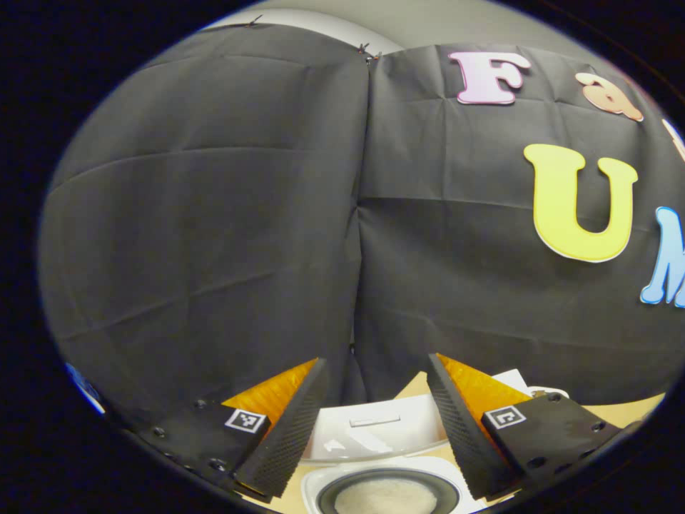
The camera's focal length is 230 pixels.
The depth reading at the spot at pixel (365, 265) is 0.780 m.
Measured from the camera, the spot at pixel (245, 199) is 0.516 m away.
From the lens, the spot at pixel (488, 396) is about 0.071 m away.
